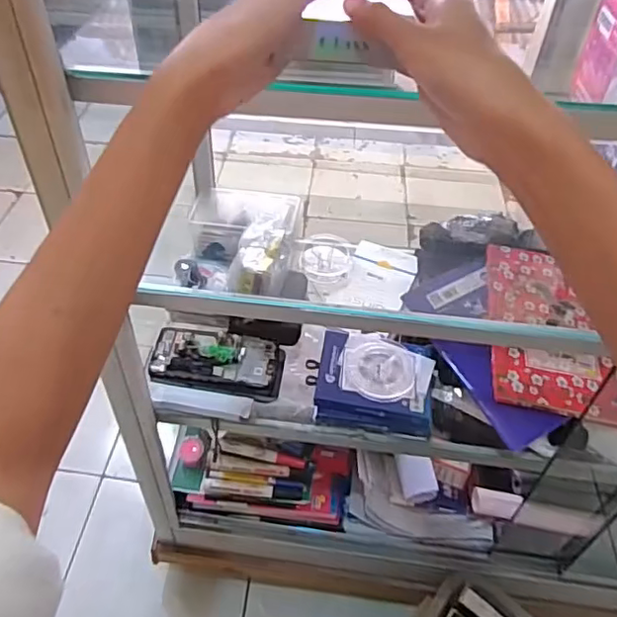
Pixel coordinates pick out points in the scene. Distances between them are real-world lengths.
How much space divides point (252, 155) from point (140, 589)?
124.9cm

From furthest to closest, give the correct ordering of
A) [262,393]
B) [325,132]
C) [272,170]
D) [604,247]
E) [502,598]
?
[325,132] > [272,170] > [502,598] > [262,393] > [604,247]

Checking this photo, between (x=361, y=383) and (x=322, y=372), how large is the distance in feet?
0.157

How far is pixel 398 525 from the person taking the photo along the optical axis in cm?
87.4

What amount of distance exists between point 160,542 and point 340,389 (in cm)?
40.2

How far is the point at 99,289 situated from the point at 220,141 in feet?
5.305

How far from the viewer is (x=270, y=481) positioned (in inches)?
34.26

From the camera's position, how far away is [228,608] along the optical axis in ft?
3.120

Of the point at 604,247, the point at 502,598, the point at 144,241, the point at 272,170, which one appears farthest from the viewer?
the point at 272,170

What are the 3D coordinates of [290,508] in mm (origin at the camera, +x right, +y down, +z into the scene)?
(-29, 281, 865)

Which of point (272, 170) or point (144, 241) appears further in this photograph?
point (272, 170)

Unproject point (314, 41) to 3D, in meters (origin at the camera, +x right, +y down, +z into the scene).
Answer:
(0.004, -0.153, 0.304)

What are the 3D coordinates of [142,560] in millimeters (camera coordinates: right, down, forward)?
(-277, 406, 988)

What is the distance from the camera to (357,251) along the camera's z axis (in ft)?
2.787

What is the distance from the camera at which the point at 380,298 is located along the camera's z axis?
80.5cm

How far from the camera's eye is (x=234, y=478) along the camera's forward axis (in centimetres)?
86.8

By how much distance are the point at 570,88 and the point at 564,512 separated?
81.63 inches

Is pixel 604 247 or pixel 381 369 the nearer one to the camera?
pixel 604 247

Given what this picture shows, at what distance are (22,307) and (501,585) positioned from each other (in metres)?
0.784

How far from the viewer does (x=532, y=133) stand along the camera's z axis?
0.823ft

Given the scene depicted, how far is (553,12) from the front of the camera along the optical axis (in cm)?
220.3

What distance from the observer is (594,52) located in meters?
2.149

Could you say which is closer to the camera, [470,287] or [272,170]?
[470,287]
